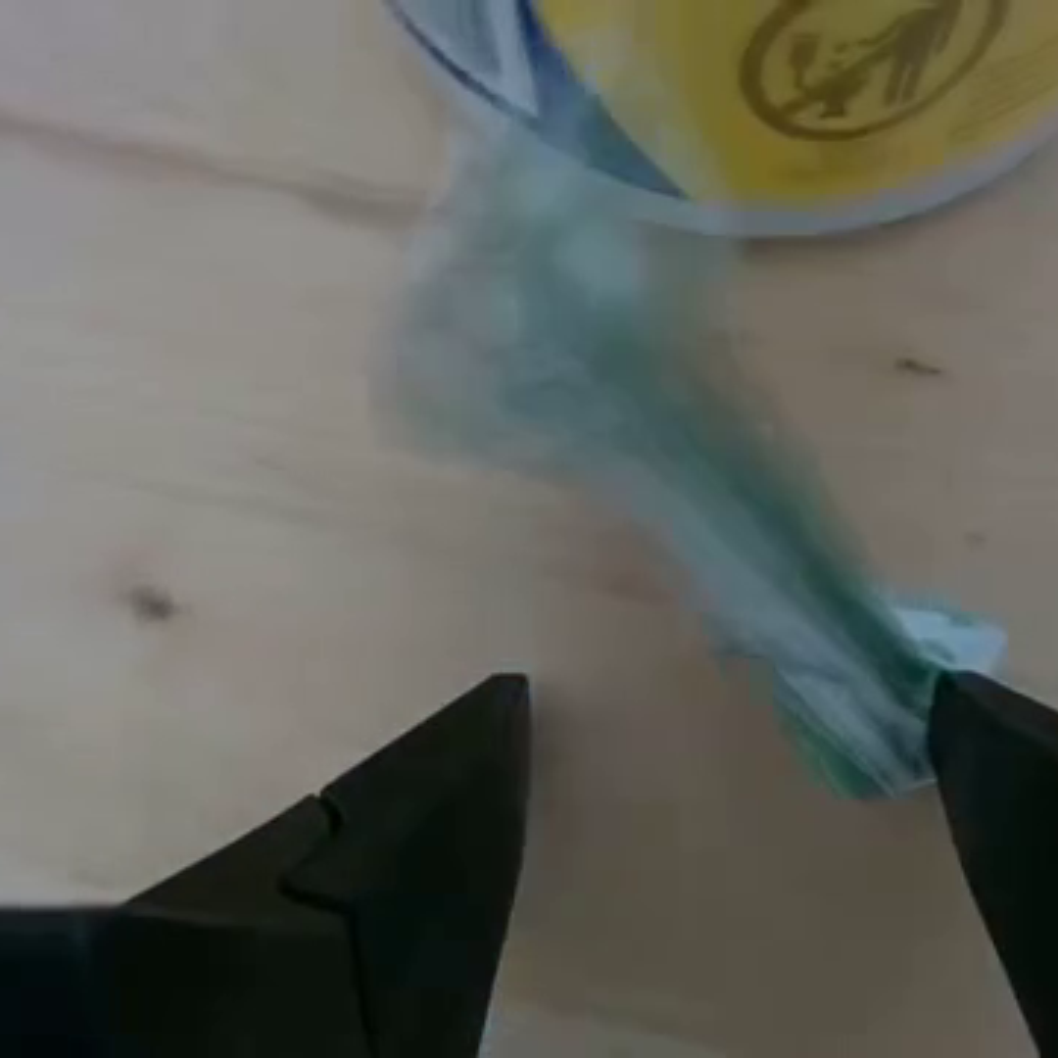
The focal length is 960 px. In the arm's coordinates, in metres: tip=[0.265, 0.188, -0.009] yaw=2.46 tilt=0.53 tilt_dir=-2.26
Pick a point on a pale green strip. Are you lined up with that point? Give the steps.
Pale green strip: at (662, 501)
Where the gripper would land: (726, 704)
Offset right in the picture ≈ -0.008 m
Offset up in the picture ≈ 0.024 m
Picture right, in the arm's axes = (cos(yaw), sin(yaw)) = (cos(2.46), sin(2.46)) = (-0.777, 0.630)
Picture up, in the arm's axes = (-sin(yaw), cos(yaw)) = (-0.630, -0.777)
Move = offset right · picture right + offset up · picture up = -0.008 · (-0.777, 0.630) + 0.024 · (-0.630, -0.777) = (-0.009, -0.024) m
Goal = tip + move = (0.265, 0.188) + (-0.009, -0.024) = (0.256, 0.164) m
Distance to move = √((-0.009)² + (-0.024)²) = 0.026 m
Lined up (within 0.02 m)? 0.026 ≥ 0.02, so no
